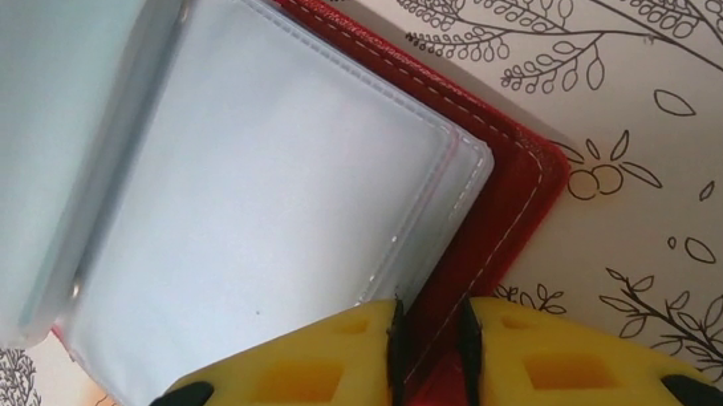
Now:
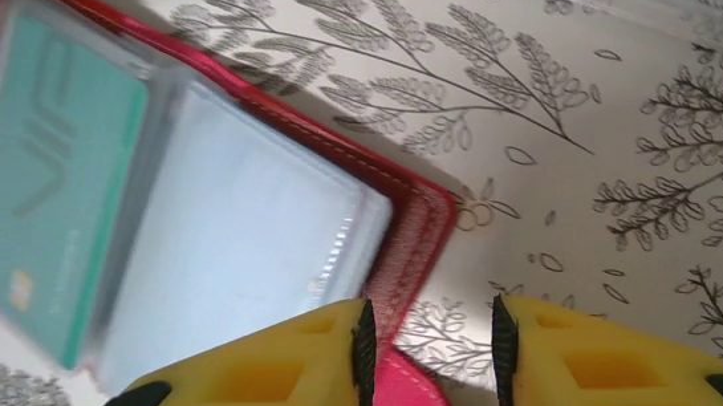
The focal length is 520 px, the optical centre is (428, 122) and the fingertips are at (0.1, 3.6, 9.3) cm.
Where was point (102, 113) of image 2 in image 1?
[88, 8]
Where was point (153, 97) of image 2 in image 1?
out of view
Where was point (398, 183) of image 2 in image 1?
[494, 131]
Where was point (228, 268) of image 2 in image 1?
[254, 224]
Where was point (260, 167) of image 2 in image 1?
[308, 95]
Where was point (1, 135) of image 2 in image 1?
out of view
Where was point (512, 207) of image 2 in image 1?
[653, 172]
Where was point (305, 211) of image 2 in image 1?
[368, 156]
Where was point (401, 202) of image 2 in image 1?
[496, 154]
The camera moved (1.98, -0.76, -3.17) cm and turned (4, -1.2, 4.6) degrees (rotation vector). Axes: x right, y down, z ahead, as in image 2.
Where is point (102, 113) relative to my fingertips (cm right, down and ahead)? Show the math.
In image 1: (88, 8)
Lens distortion: small
Corrected for the turn = (88, 8) rotated by (-4, 1.2, -4.6) degrees = (101, 73)
Parallax in y = 73 − 113 = -40 px
Pixels from centre = 73 − 122 = -49 px
Depth = (focal length × move down − pixels from centre × move ahead) ÷ parallax = (520 × (-0.76) − (-49) × (-3.17)) ÷ (-40) = (-395.2 − 155.33) ÷ (-40) = -550.53 ÷ (-40) = 13.8 cm
Right of the camera ≈ -8.8 cm
Down from the camera ≈ -0.3 cm
Offset = (right, down, depth) − fingertips = (-8.8, -0.3, 13.8) − (0.1, 3.6, 9.3) = (-8.9, -3.9, 4.5) cm
Is that point where the fingertips would close? no
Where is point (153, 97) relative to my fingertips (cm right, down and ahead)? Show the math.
In image 1: out of view, so can't triangulate
Estimated depth ≈ 13.0 cm
Right of the camera = (x − centre x) × depth ÷ focal length = (153 − 428) × 13.0 ÷ 520 = -6.9 cm
Down from the camera = (y − centre y) × depth ÷ focal length = (97 − 122) × 13.0 ÷ 520 = -0.6 cm
Offset = (right, down, depth) − fingertips = (-6.9, -0.6, 13.0) − (0.1, 3.6, 9.3) = (-7.0, -4.2, 3.7) cm
Is that point where the fingertips would close? no
